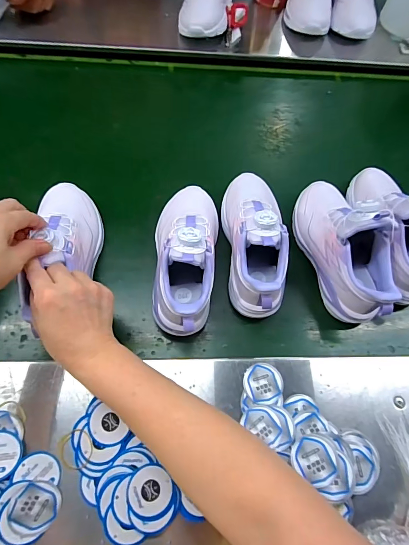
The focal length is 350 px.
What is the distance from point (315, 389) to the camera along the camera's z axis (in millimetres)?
430

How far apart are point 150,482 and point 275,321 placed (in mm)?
249

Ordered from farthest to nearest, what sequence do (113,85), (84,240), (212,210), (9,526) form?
(113,85)
(212,210)
(84,240)
(9,526)

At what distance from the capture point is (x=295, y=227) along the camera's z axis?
532 mm

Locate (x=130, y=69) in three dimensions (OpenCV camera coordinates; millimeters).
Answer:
(-140, -385, 649)

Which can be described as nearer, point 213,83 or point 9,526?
point 9,526

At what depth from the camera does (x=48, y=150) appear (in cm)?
56.2

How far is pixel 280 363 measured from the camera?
1.447ft

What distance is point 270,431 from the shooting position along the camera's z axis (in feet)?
1.30

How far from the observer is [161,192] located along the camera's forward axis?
560mm

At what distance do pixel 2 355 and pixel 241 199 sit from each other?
0.38 meters

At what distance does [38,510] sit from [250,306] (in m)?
0.32

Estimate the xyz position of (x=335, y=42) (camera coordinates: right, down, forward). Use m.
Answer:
(0.265, -0.464, 0.685)

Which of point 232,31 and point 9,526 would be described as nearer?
point 9,526

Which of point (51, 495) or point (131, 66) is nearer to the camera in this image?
point (51, 495)

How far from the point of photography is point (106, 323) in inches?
14.34

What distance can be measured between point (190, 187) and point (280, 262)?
18.4cm

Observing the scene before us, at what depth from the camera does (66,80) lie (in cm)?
62.0

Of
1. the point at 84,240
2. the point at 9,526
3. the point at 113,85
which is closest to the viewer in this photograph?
the point at 9,526

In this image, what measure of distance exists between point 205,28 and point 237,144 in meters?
0.21

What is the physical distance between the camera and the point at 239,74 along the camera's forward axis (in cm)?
67.7

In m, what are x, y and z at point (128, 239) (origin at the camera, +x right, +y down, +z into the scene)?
(-0.115, -0.051, 0.524)

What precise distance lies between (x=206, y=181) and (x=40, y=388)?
41.6 centimetres
